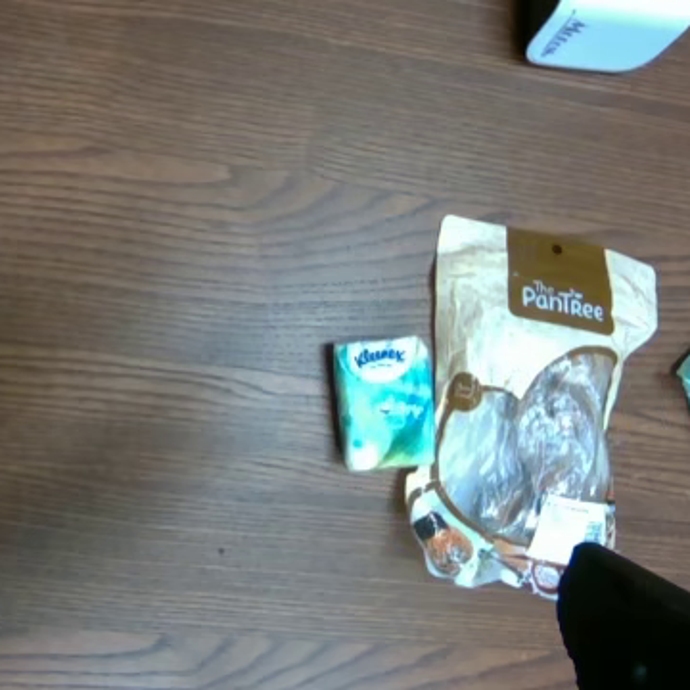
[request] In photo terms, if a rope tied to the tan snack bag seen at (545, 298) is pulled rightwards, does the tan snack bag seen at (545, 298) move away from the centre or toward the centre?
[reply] away from the centre
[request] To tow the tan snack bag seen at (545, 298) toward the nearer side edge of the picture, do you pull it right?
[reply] yes
